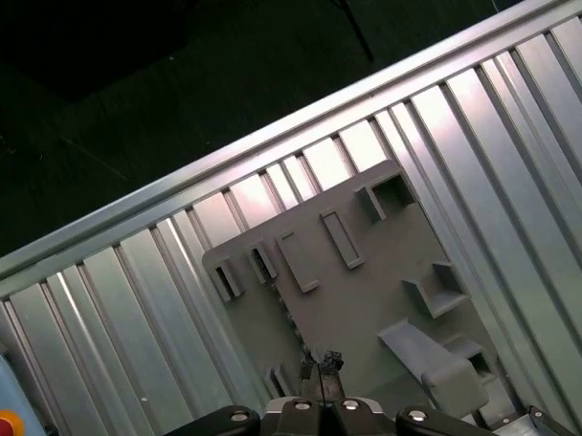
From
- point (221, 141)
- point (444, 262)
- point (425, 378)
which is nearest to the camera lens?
point (425, 378)

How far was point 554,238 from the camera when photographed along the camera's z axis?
0.36 meters

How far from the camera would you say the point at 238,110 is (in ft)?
3.90

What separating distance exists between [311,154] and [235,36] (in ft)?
3.32

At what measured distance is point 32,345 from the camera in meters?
0.36

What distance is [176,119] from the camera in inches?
47.07

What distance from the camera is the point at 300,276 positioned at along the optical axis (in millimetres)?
348

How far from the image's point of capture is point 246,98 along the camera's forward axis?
1190 millimetres

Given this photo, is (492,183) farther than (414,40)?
No

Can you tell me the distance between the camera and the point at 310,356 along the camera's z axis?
1.117ft

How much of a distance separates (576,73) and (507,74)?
0.07 m

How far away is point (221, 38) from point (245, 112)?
0.26 metres

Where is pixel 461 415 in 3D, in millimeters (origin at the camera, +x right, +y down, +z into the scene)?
(99, 114, 217)

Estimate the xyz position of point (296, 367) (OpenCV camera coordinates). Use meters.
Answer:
(0.005, 0.140, 0.353)

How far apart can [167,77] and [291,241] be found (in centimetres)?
105.6

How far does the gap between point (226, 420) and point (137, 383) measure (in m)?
0.30

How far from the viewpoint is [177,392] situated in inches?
14.11

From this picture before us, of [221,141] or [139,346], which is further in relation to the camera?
[221,141]

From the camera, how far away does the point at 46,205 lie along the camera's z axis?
1.20 m

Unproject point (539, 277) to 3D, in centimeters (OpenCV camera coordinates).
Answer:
(24.1, 5.8, 36.3)

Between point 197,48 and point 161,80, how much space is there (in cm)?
15.7

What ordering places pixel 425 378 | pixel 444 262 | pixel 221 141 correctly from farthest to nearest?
pixel 221 141 → pixel 444 262 → pixel 425 378

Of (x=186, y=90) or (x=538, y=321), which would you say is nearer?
(x=538, y=321)
